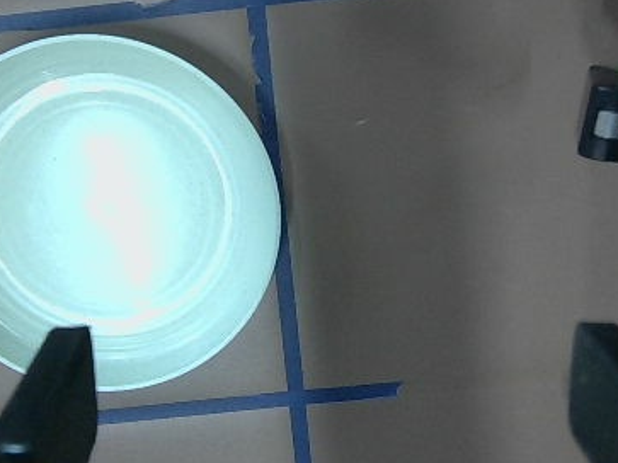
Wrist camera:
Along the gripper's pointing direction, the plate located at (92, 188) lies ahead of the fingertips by 28 centimetres.
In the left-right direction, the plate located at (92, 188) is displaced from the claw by 12 centimetres to the left.
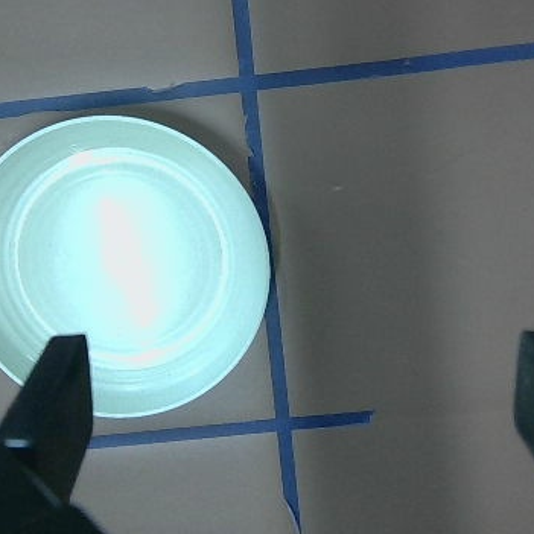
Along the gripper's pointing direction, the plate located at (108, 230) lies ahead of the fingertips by 29 centimetres.
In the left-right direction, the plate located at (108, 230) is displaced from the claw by 11 centimetres to the left.
